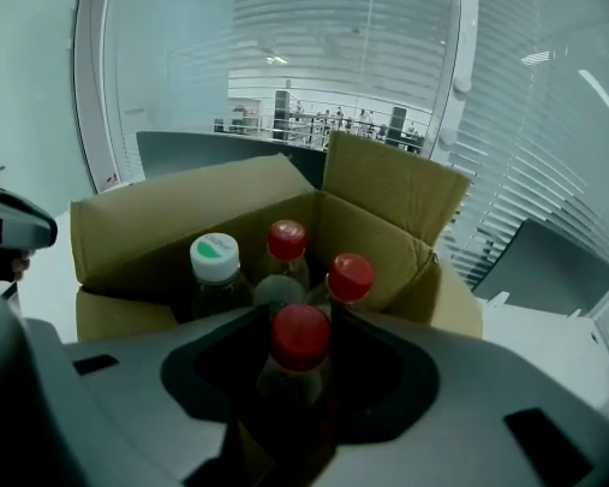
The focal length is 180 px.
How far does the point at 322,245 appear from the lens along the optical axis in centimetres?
31.3

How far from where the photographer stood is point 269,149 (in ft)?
1.08

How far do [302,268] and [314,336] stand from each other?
0.08 meters

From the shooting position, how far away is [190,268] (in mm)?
169

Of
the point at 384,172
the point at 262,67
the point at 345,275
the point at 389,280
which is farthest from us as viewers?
the point at 262,67

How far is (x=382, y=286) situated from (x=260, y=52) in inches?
20.66

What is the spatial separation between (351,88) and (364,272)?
347 mm

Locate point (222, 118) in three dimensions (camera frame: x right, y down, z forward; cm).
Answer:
(-22.0, -33.1, 38.9)

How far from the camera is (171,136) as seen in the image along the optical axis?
0.38 m

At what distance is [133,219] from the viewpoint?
5.40 inches

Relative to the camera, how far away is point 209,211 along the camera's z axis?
0.18 meters

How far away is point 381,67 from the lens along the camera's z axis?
0.740 ft

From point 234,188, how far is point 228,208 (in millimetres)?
36

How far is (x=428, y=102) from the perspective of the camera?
23.6 cm

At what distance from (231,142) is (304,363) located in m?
0.42

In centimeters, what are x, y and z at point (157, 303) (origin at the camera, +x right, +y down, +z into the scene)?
(-14.9, 6.7, 15.4)

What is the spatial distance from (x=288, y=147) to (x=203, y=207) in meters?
0.22

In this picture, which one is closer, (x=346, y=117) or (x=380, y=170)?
(x=380, y=170)

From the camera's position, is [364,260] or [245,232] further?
[245,232]

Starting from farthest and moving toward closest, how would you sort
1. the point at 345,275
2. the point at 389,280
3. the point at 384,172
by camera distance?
the point at 389,280
the point at 384,172
the point at 345,275

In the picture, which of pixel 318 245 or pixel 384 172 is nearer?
pixel 384 172

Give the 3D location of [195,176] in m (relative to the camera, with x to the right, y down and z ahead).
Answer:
(-0.140, -0.083, 0.199)

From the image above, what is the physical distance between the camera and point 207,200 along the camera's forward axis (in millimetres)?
187
